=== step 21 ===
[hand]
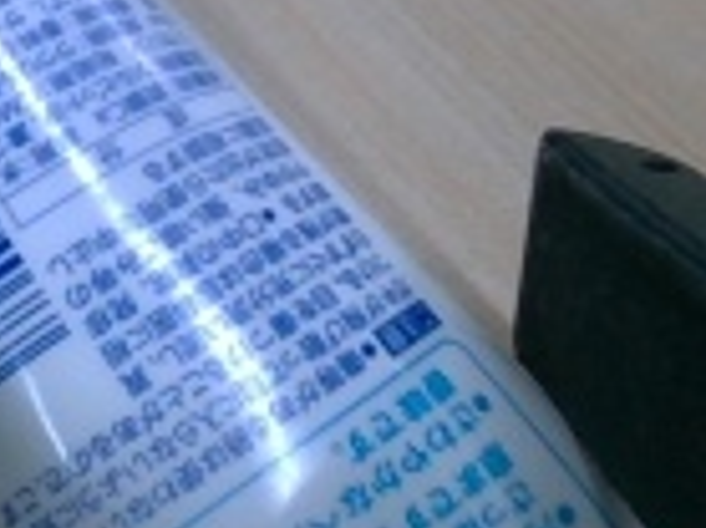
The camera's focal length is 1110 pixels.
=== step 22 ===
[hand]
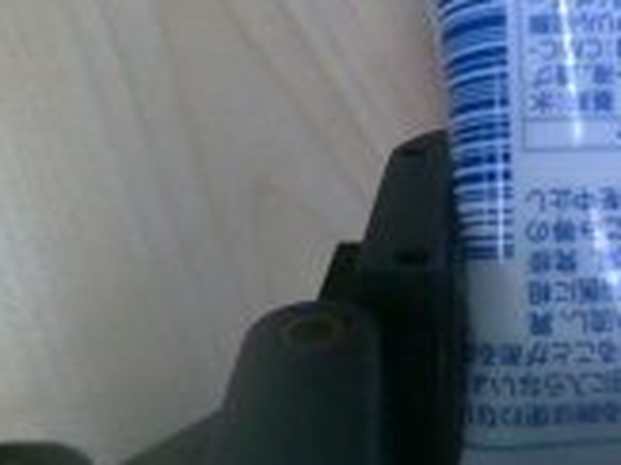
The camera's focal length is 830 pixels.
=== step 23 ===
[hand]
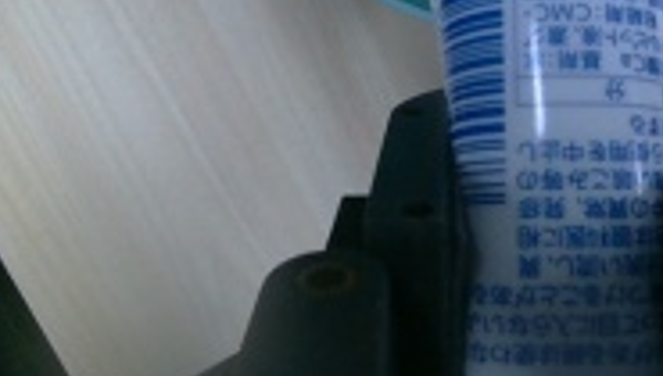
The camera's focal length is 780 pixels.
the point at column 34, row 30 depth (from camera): 26.4 centimetres
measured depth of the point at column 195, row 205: 26.5 centimetres
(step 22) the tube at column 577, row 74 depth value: 7.8 centimetres
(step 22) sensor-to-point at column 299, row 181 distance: 12.5 centimetres
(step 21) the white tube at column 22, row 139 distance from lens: 9.6 centimetres
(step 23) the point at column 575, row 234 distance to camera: 8.1 centimetres
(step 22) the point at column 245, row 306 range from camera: 12.6 centimetres
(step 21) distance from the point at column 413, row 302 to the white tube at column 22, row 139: 3.7 centimetres
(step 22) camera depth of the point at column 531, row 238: 7.9 centimetres
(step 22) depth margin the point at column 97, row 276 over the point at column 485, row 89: 5.1 centimetres
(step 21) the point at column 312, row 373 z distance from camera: 9.4 centimetres
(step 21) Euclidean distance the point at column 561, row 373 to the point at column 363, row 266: 1.8 centimetres
